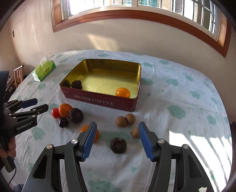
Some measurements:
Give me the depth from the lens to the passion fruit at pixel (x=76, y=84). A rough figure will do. 28 cm
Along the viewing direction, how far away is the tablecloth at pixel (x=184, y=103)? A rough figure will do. 25 cm
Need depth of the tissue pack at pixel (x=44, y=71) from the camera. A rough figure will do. 34 cm
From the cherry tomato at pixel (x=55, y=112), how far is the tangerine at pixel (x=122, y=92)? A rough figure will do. 19 cm
